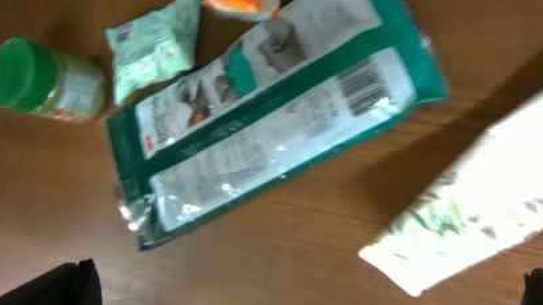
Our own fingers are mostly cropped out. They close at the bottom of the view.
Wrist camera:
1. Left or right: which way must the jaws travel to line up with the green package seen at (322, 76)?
right
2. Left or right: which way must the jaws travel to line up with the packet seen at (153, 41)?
left
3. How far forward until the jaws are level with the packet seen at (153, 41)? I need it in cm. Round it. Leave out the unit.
31
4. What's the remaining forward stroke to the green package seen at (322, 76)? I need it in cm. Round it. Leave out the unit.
25
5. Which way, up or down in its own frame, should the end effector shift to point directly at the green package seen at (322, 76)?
down
